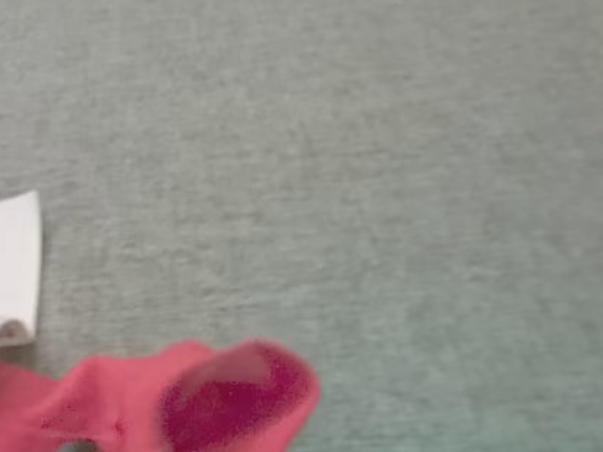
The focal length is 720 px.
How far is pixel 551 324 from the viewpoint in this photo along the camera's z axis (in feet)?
0.39

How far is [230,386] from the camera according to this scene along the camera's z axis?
0.09 meters

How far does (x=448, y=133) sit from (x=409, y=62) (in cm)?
2.7

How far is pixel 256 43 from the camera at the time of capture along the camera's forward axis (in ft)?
0.60

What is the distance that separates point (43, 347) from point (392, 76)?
3.76 inches

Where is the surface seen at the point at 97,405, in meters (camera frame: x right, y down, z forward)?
(-0.028, 0.024, 0.095)

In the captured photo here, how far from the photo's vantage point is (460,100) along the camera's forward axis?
0.16 meters

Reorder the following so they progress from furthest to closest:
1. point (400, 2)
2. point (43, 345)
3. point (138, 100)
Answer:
point (400, 2)
point (138, 100)
point (43, 345)

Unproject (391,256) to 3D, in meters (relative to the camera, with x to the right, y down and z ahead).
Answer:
(0.015, 0.006, 0.129)

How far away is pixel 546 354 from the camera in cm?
11.5

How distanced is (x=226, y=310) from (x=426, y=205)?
0.04 meters

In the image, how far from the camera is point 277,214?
137 millimetres

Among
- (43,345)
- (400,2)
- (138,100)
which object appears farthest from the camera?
(400,2)

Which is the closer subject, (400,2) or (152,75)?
(152,75)

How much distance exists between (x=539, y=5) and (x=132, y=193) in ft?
0.35

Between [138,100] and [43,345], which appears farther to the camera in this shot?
[138,100]

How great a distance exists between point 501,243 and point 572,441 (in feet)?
0.12

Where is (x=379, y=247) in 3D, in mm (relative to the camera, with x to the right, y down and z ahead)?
(13, 4, 130)

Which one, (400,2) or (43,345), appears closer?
(43,345)

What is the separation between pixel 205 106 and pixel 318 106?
2.3cm

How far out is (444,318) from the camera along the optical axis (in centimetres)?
11.9

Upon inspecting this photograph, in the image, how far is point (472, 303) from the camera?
12.2 centimetres

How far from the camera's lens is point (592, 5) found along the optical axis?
0.630ft
